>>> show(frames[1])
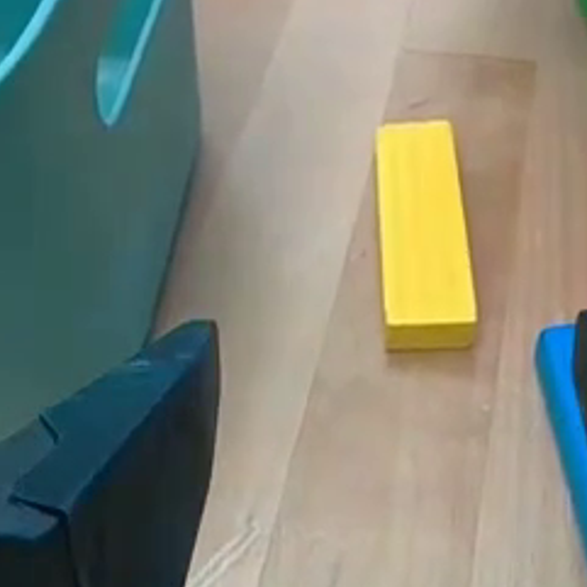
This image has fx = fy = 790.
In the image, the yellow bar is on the right.
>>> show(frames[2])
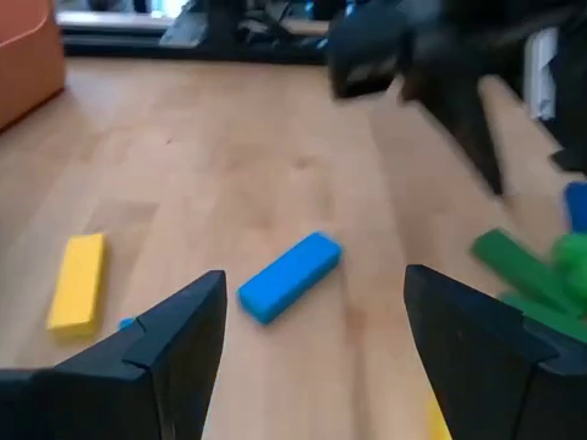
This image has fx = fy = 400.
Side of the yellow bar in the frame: left.
